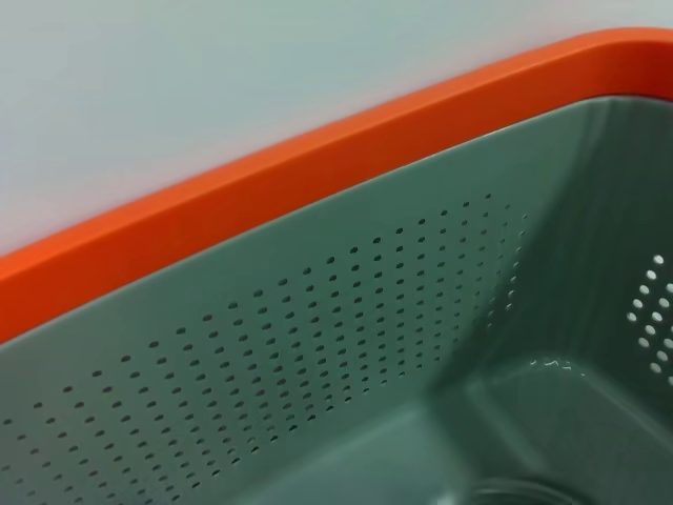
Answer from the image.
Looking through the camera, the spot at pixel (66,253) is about 18 centimeters away.
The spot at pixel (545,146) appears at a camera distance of 25 centimeters.
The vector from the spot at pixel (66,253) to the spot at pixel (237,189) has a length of 5 centimeters.
